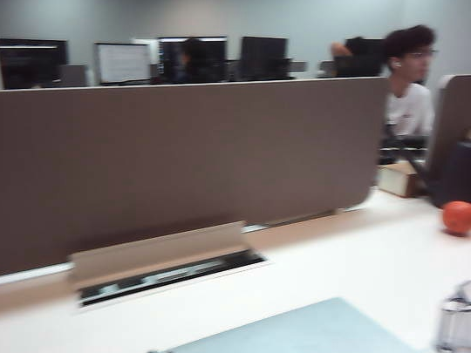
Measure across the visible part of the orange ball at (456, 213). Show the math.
Real span ≈ 8.3 cm
Edge pixels: (456, 201), (456, 235)
Span in the image = 235 − 201 = 34 px
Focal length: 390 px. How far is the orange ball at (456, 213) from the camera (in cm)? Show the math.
Distance from the camera = focal length × real span / span in the image = 390 × 8.3 / 34 = 95.2 cm
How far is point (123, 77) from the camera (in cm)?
390.0
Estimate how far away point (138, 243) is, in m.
0.786
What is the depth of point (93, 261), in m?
0.757
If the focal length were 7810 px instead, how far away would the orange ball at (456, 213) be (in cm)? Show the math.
Distance from the camera = focal length × real span / span in the image = 7810 × 8.3 / 34 = 1906.6 cm
